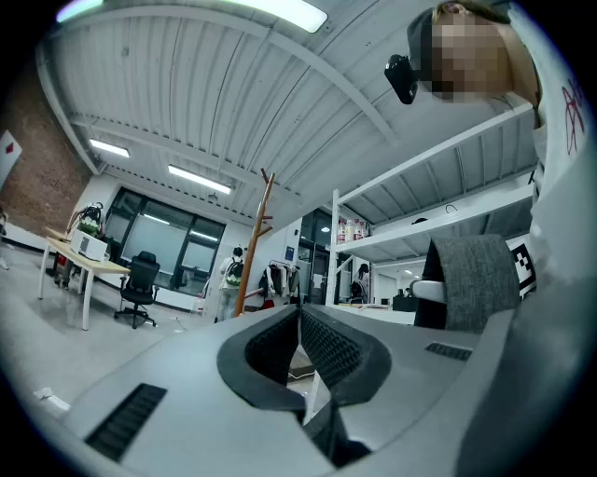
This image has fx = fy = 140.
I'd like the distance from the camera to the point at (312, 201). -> Around 2.609 m.
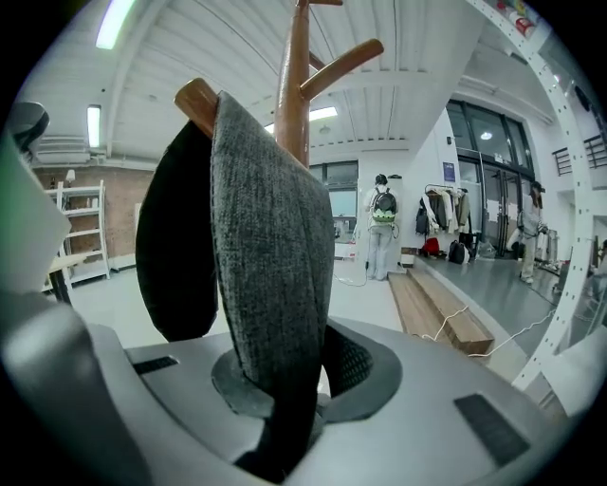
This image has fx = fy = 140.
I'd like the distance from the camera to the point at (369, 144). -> Around 2.758 m.
